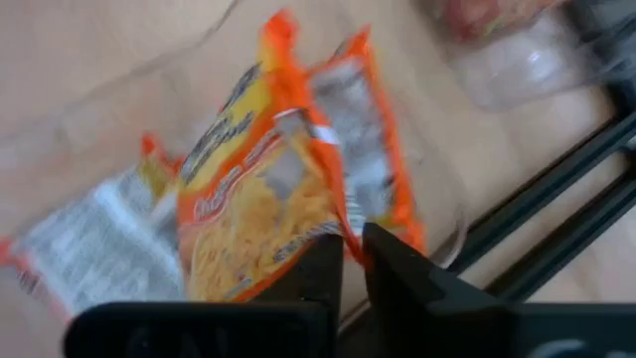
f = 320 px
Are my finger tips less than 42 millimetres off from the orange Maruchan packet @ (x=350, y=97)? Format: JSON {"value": false}
